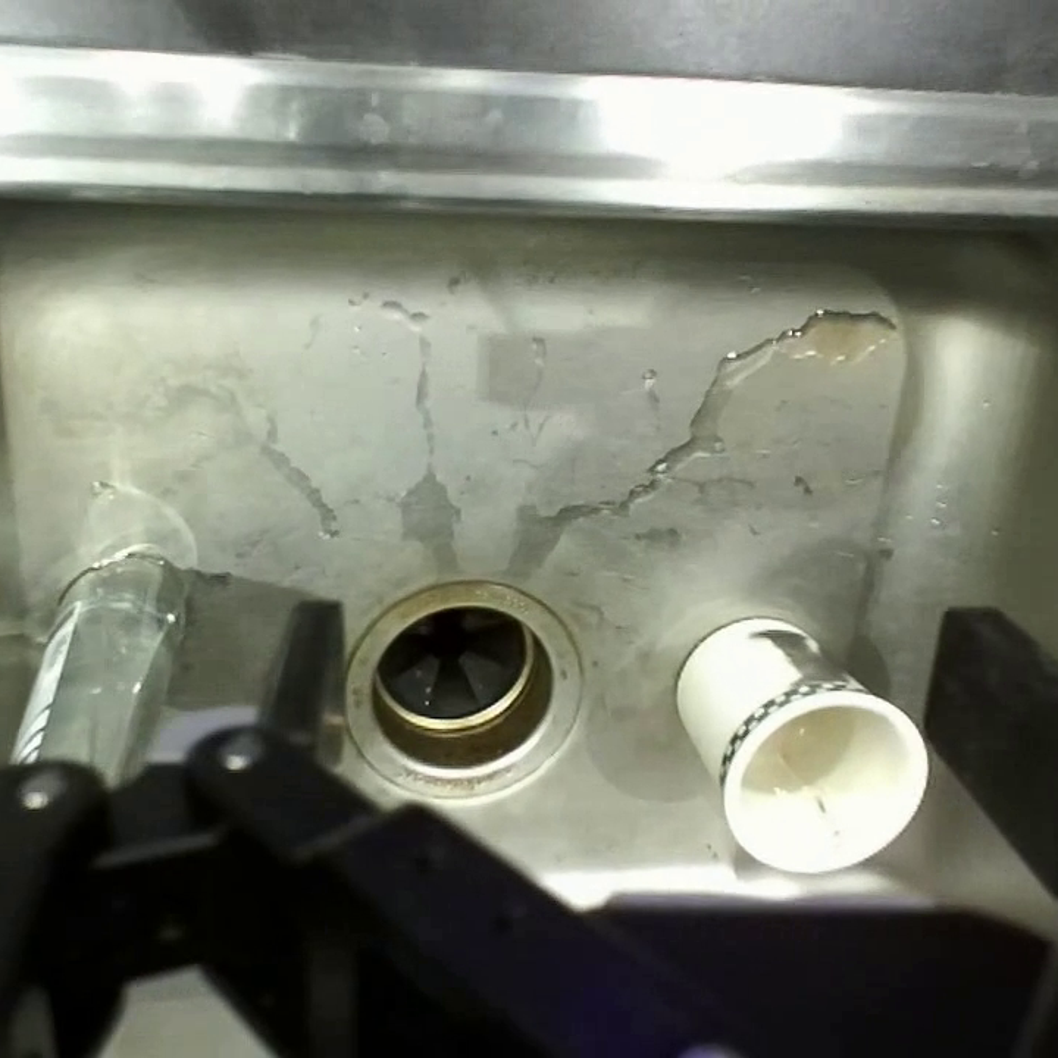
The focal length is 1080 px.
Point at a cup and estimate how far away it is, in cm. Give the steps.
Location: (811, 751)
Edges: (729, 824), (849, 676)
Apparent size = sqrt((849 - 729)**2 + (824 - 676)**2) = 191 px
True size ~ 7.9 cm
Depth = focal length * true size / apparent size = 1080 * 7.9 / 191 = 44.7 cm
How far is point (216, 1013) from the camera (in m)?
0.53
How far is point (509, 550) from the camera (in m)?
0.49
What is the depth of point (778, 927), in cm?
9.2
